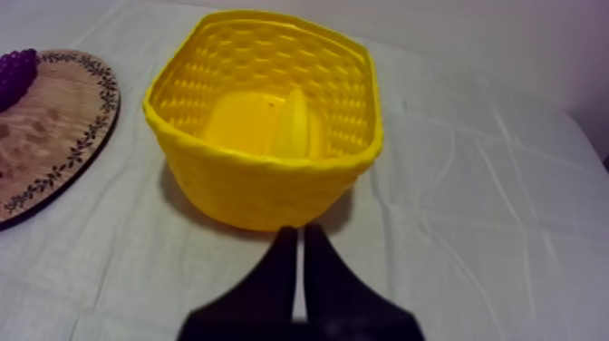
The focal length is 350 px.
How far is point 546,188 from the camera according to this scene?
447mm

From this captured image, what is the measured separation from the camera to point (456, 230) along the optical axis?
0.352 m

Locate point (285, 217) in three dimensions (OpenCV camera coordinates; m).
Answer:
(-0.023, 0.035, 0.273)

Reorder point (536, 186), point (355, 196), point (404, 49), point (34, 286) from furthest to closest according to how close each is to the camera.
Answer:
point (404, 49), point (536, 186), point (355, 196), point (34, 286)

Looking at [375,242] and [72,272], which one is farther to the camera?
[375,242]

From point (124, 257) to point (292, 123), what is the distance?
0.713 ft

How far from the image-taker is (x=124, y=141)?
0.330m

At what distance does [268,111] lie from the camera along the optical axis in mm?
405

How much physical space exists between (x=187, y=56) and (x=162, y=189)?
12.6cm

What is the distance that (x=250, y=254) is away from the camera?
0.285 metres

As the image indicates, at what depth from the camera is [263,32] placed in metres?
0.367

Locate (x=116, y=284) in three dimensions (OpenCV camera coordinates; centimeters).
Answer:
(-15.6, 8.8, 23.5)

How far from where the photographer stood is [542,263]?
34.7cm

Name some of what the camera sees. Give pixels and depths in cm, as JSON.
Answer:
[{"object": "basket", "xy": [257, 186], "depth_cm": 23.3}]

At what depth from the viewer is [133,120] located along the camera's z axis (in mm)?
353

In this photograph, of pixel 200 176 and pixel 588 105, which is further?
pixel 588 105

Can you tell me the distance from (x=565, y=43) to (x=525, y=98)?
163 millimetres

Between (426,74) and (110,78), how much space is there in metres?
0.491
